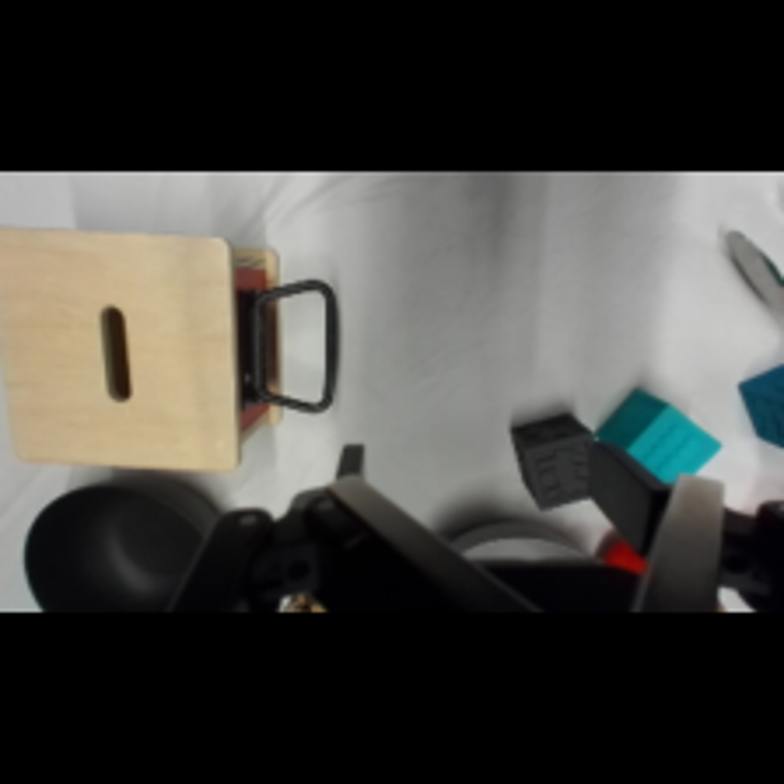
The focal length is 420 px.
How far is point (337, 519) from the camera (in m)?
0.100
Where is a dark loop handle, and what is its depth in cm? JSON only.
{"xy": [260, 379], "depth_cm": 32.4}
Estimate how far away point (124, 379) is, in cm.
29.4
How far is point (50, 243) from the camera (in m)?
0.260
